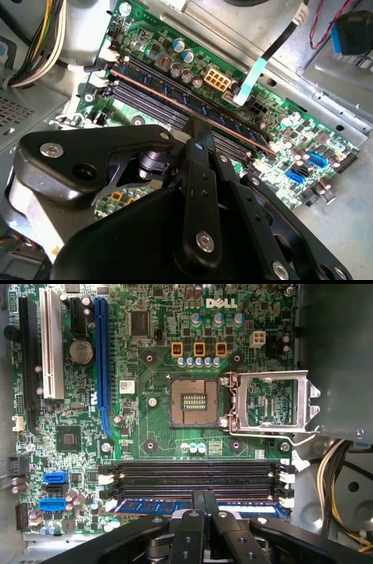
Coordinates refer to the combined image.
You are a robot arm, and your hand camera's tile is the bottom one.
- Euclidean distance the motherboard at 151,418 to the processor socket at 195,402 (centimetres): 4.0
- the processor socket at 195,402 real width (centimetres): 4.0
